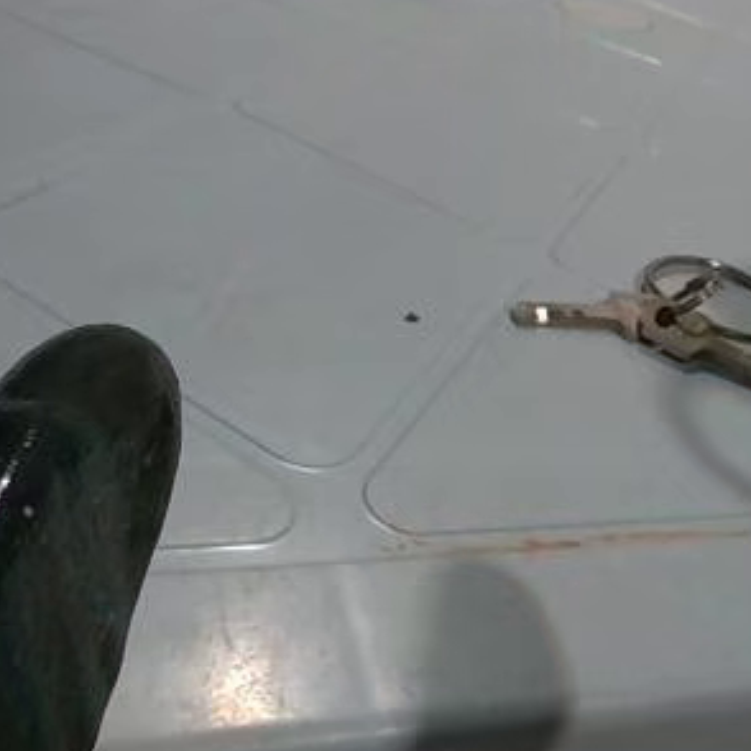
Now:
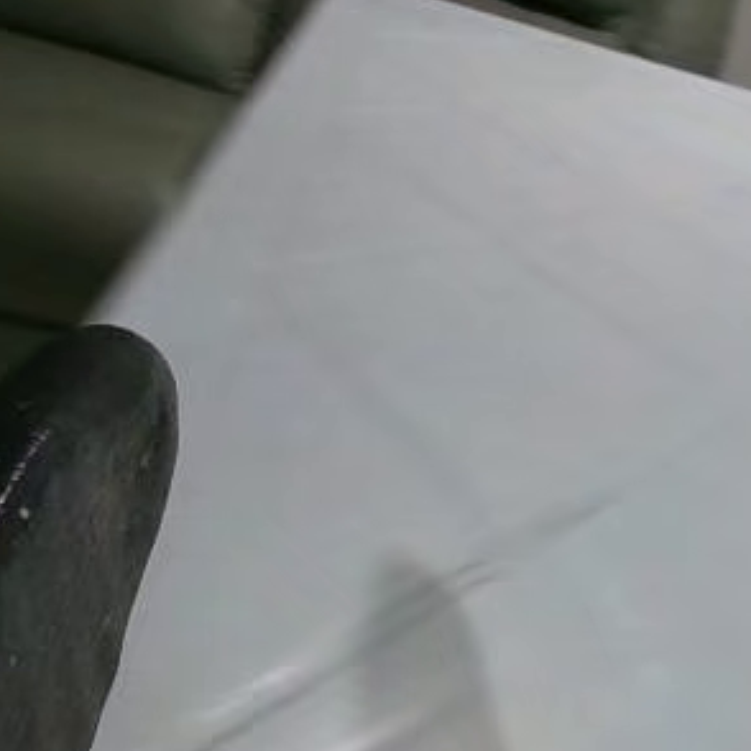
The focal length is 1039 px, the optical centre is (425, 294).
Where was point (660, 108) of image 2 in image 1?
out of view
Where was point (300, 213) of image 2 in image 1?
out of view
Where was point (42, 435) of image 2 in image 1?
on the gripper
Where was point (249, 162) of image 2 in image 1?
out of view
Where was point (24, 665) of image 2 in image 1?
on the gripper
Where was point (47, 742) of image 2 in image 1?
on the gripper
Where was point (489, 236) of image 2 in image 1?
out of view
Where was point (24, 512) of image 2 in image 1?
on the gripper
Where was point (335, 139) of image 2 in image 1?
out of view
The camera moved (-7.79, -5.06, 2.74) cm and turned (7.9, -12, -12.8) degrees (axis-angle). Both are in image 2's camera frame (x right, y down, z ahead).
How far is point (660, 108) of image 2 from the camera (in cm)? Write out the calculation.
Same point in image 1: out of view, so can't triangulate
Depth by eye ≈ 67.7 cm
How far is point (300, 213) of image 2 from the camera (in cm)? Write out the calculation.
Same point in image 1: out of view, so can't triangulate
Depth by eye ≈ 34.0 cm
